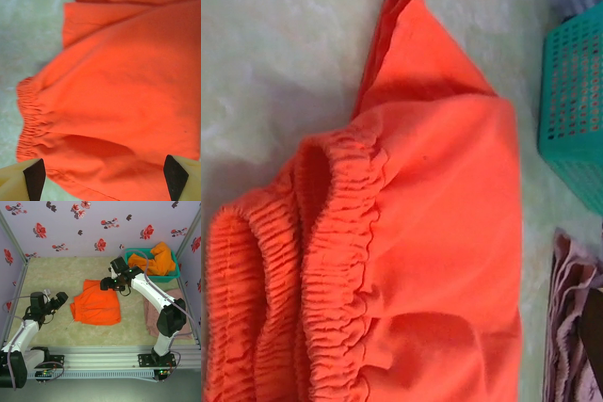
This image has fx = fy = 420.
Tell me whether the elastic waistband at (318, 269) sits left of the fingers.
yes
How much does the wrist need to advance for the fingertips to be even with the elastic waistband at (318, 269)?
71 millimetres
